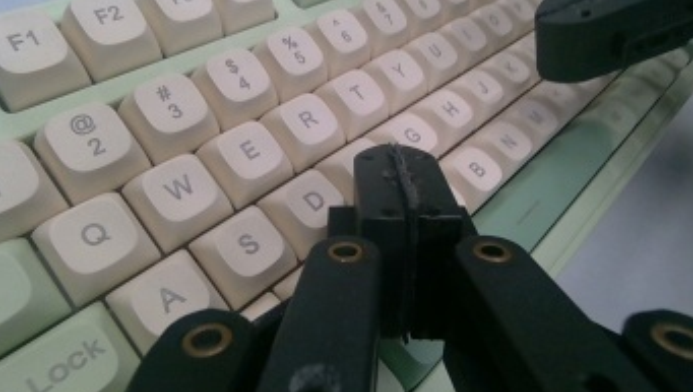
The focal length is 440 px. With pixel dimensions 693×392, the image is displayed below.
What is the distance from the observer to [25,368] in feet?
0.243

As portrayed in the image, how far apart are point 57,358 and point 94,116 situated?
48mm

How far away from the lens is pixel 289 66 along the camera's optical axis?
11.8 cm

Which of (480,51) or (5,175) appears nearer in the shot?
(5,175)

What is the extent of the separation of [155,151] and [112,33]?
0.031m

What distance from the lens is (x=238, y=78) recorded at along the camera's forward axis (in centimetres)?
11.0

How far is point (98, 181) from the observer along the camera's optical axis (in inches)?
3.62

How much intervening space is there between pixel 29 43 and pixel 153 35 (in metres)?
0.027

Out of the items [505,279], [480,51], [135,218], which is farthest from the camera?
[480,51]

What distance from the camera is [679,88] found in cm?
19.8

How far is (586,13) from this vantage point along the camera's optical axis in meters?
0.116

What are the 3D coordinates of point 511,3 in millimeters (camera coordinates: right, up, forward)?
(66, 77, 173)

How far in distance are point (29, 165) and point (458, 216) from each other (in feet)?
0.268

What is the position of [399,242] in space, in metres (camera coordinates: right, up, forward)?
(0.009, -0.008, 0.077)

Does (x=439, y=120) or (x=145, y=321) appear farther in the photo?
(x=439, y=120)

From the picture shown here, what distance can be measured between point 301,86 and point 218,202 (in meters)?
0.042

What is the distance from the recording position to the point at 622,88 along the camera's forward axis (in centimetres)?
17.2

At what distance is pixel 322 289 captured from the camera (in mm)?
64

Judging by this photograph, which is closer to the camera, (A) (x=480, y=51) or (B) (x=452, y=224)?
(B) (x=452, y=224)

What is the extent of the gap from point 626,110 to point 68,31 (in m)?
0.183

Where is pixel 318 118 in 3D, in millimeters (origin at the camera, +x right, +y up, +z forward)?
(-8, 21, 117)

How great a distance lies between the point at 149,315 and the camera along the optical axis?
0.273 feet

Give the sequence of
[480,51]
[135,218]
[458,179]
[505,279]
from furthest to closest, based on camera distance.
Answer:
[480,51], [458,179], [135,218], [505,279]
